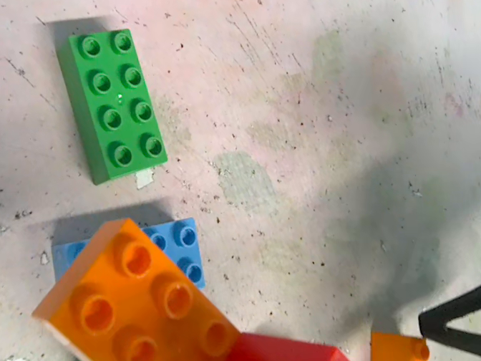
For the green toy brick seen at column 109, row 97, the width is four centimetres.
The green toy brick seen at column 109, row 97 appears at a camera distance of twenty-two centimetres.
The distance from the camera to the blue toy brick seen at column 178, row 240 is twenty-two centimetres.
